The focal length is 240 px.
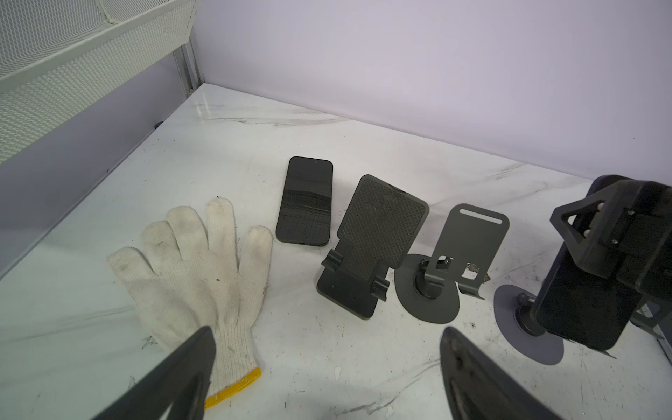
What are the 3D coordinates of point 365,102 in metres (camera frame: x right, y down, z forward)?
(0.073, -0.209, 0.503)

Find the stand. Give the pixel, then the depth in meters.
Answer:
(524, 338), 0.280 meters

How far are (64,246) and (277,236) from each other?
0.233 metres

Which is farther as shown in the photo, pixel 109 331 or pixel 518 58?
pixel 518 58

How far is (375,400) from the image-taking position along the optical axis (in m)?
0.224

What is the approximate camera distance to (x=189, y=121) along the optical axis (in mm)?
415

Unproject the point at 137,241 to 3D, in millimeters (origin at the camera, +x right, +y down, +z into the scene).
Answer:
(-229, 38, 278)

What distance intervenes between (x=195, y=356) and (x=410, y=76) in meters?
0.507

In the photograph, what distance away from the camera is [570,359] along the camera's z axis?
274 mm

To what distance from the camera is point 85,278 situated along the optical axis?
0.811 ft

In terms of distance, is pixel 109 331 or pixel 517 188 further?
pixel 517 188

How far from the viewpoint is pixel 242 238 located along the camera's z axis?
30.1 centimetres

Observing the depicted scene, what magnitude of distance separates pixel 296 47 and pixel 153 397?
0.513 m

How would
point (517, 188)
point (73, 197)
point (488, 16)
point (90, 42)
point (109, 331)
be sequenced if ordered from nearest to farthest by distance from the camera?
point (90, 42)
point (109, 331)
point (73, 197)
point (488, 16)
point (517, 188)

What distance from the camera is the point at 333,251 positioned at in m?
0.252

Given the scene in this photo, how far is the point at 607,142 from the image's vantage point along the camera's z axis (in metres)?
0.473

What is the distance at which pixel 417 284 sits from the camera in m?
0.297

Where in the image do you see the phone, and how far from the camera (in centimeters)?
[581, 315], 22.9 centimeters

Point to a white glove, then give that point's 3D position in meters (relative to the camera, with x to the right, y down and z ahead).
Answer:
(203, 268), at (-0.143, 0.065, 0.264)

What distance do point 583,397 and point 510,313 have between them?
0.302 feet
